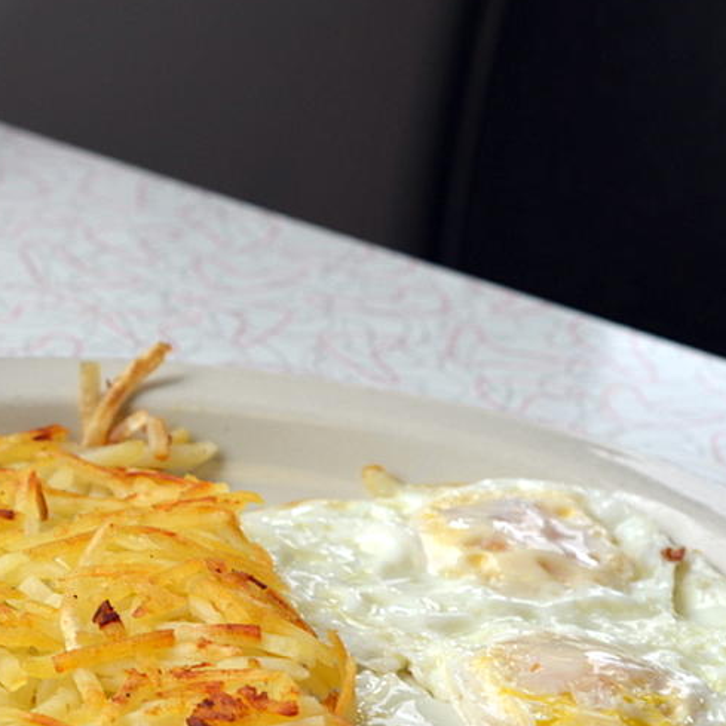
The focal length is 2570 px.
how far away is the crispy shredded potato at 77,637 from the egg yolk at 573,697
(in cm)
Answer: I get 10.6 centimeters.
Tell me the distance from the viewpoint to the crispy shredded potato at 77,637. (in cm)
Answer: It's roughly 52.9 centimeters from the lens.
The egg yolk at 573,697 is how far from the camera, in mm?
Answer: 542 millimeters, roughly.
